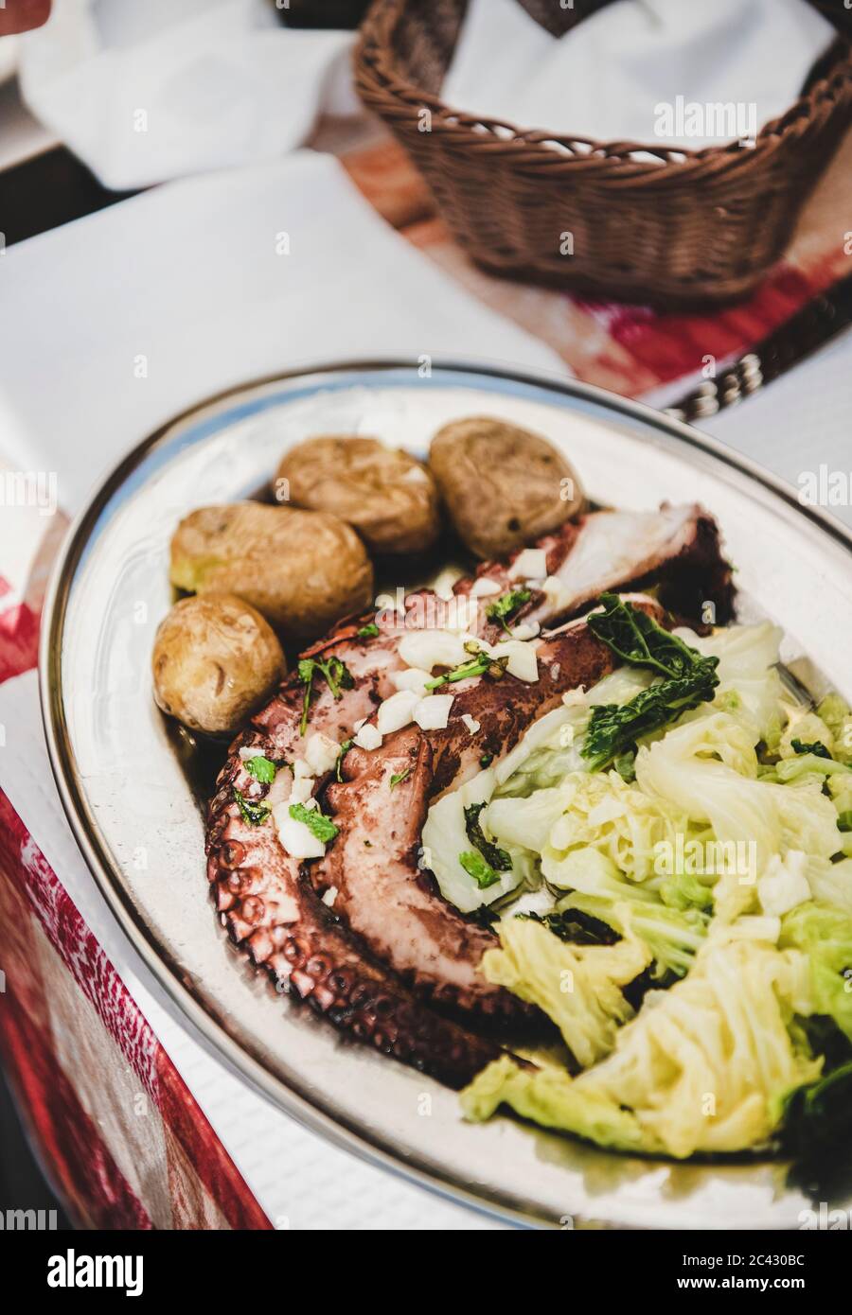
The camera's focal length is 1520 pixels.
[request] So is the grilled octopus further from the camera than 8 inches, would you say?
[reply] yep
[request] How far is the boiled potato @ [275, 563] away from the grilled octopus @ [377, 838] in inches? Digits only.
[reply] 3.8
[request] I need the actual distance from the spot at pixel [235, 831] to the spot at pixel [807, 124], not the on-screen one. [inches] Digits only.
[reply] 12.1
